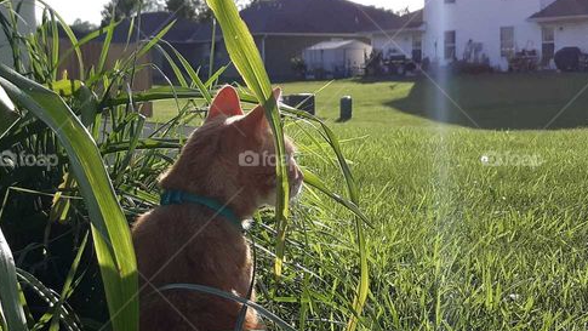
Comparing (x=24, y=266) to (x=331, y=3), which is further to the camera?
(x=331, y=3)

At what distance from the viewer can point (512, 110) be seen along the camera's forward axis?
20522 mm

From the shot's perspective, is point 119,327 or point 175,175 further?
point 175,175

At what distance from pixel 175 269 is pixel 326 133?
0.57 meters

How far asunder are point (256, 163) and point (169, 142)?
1.91 feet

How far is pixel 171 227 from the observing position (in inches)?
73.6

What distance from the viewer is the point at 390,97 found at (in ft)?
86.8

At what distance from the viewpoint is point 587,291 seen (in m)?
2.98

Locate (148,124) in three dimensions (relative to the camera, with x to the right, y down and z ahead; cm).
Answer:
(-57, -16, 302)

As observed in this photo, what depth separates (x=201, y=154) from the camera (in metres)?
2.02

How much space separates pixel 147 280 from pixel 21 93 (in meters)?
0.62

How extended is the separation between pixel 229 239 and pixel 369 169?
4295 mm

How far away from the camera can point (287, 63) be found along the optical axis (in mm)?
42704

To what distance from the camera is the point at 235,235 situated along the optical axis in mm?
1967

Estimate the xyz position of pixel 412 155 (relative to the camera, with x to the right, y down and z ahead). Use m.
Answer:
(1.08, -0.09, 7.30)

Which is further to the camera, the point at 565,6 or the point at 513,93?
the point at 565,6

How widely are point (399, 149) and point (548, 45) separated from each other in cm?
2907

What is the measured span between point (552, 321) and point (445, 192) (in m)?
2.54

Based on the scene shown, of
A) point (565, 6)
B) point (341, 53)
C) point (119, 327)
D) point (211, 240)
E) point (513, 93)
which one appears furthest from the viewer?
point (341, 53)

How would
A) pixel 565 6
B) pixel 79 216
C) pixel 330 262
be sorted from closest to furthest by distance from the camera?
pixel 79 216 < pixel 330 262 < pixel 565 6

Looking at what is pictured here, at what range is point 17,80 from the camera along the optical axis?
1326 mm

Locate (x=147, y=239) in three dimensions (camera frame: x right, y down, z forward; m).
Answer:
(-0.35, 0.17, 1.85)

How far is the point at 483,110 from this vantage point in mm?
21095
